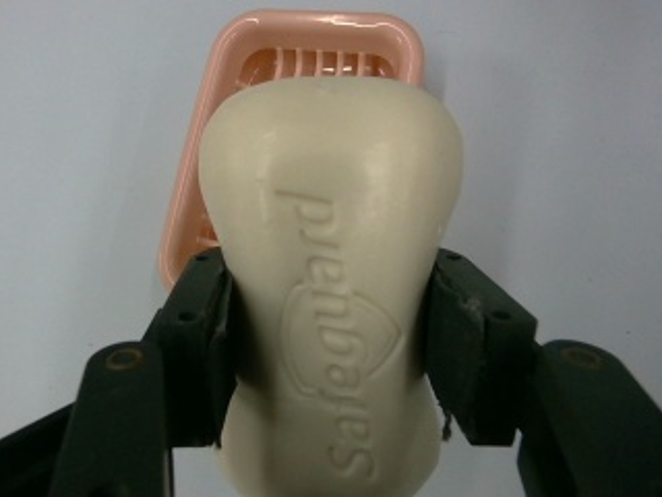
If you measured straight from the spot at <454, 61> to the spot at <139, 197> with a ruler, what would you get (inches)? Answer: 6.2 inches.
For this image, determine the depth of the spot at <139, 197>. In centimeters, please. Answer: 21.6 centimeters.
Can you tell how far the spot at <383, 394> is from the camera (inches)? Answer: 3.3 inches.
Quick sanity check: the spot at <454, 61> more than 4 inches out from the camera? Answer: Yes.
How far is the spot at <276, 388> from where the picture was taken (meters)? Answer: 0.083 meters.
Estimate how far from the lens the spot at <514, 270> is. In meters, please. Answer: 0.181 meters.
